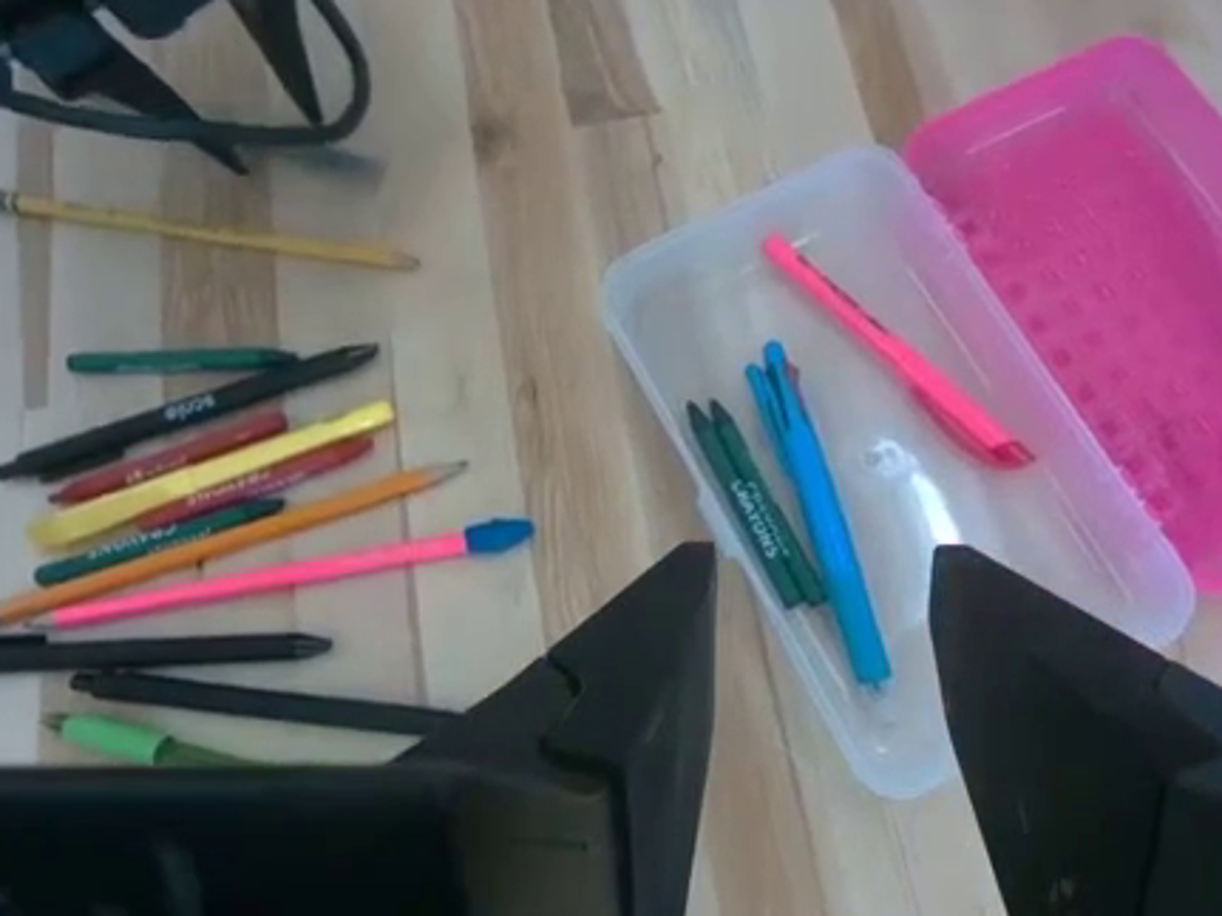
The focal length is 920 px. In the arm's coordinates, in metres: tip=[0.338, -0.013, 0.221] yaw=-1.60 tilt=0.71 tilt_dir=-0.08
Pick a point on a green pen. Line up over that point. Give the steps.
Green pen: at (134, 545)
Spot straight below the gripper: (746, 697)
Error right in the picture: about -0.226 m
Error up in the picture: about 0.051 m
Picture right, in the arm's axes = (cos(yaw), sin(yaw)) = (cos(-1.60), sin(-1.60)) = (-0.029, -1.000)
Picture up, in the arm's axes = (-sin(yaw), cos(yaw)) = (1.000, -0.029)
Move = error right * picture right + error up * picture up = -0.226 * (-0.029, -1.000) + 0.051 * (1.000, -0.029) = (0.058, 0.225) m
New position = tip + move = (0.338, -0.013) + (0.058, 0.225) = (0.396, 0.212) m
Length of the move = sqrt(0.058^2 + 0.225^2) = 0.232 m
Already lined up (within 0.02 m)? 0.232 >= 0.02, so no
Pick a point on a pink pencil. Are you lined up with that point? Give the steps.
Pink pencil: at (494, 537)
Spot straight below the gripper: (746, 697)
Error right in the picture: about -0.094 m
Error up in the picture: about 0.056 m
Picture right, in the arm's axes = (cos(yaw), sin(yaw)) = (cos(-1.60), sin(-1.60)) = (-0.029, -1.000)
Picture up, in the arm's axes = (-sin(yaw), cos(yaw)) = (1.000, -0.029)
Move = error right * picture right + error up * picture up = -0.094 * (-0.029, -1.000) + 0.056 * (1.000, -0.029) = (0.059, 0.092) m
New position = tip + move = (0.338, -0.013) + (0.059, 0.092) = (0.397, 0.079) m
Length of the move = sqrt(0.059^2 + 0.092^2) = 0.109 m
Lined up (within 0.02 m)? 0.109 >= 0.02, so no
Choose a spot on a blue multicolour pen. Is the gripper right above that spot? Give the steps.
Blue multicolour pen: at (772, 381)
Spot straight below the gripper: (746, 697)
Error right in the picture: about 0.010 m
Error up in the picture: about 0.118 m
Picture right, in the arm's axes = (cos(yaw), sin(yaw)) = (cos(-1.60), sin(-1.60)) = (-0.029, -1.000)
Picture up, in the arm's axes = (-sin(yaw), cos(yaw)) = (1.000, -0.029)
Move = error right * picture right + error up * picture up = 0.010 * (-0.029, -1.000) + 0.118 * (1.000, -0.029) = (0.118, -0.013) m
New position = tip + move = (0.338, -0.013) + (0.118, -0.013) = (0.456, -0.026) m
Length of the move = sqrt(0.118^2 + (-0.013)^2) = 0.119 m
Lined up (within 0.02 m)? 0.119 >= 0.02, so no
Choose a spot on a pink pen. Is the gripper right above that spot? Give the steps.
Pink pen: at (959, 415)
Spot straight below the gripper: (746, 697)
Error right in the picture: about 0.081 m
Error up in the picture: about 0.103 m
Picture right, in the arm's axes = (cos(yaw), sin(yaw)) = (cos(-1.60), sin(-1.60)) = (-0.029, -1.000)
Picture up, in the arm's axes = (-sin(yaw), cos(yaw)) = (1.000, -0.029)
Move = error right * picture right + error up * picture up = 0.081 * (-0.029, -1.000) + 0.103 * (1.000, -0.029) = (0.101, -0.084) m
New position = tip + move = (0.338, -0.013) + (0.101, -0.084) = (0.439, -0.097) m
Length of the move = sqrt(0.101^2 + (-0.084)^2) = 0.131 m
Lined up (within 0.02 m)? 0.131 >= 0.02, so no
